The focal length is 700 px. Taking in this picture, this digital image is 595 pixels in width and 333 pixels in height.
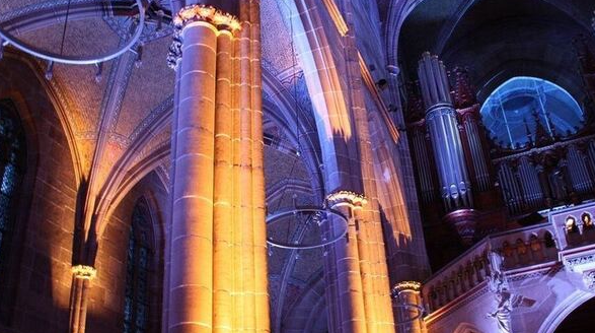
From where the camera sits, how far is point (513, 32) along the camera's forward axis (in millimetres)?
23763

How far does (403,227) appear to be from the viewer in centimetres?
1561

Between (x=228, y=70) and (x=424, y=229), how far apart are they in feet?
36.6

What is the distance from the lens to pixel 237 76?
25.9 ft

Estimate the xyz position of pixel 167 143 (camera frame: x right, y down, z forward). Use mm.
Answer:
(-3268, -575, 17580)

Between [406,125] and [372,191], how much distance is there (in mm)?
8615

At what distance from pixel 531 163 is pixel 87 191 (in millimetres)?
11493

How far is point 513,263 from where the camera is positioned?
1295 cm

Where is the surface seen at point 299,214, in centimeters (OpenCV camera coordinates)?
(5, 124, 1798)

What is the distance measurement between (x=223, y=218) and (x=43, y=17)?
8.49 meters

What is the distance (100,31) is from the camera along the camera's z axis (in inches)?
586

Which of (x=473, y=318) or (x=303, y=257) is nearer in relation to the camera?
(x=473, y=318)

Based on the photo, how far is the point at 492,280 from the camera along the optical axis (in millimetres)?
12573

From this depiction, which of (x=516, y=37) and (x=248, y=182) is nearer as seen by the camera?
(x=248, y=182)

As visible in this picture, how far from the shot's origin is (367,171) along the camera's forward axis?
38.9ft

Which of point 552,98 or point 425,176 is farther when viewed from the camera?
point 552,98

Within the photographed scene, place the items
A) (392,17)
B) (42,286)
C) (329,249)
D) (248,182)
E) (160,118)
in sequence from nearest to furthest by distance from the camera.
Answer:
(248,182) → (329,249) → (42,286) → (160,118) → (392,17)

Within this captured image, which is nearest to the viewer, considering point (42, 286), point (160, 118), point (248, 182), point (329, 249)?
point (248, 182)

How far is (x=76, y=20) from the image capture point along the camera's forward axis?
14352 mm

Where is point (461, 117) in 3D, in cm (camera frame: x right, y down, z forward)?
(468, -140, 1971)

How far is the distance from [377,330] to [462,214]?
7646 mm

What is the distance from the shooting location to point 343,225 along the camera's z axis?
36.0ft

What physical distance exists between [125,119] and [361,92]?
6266 mm
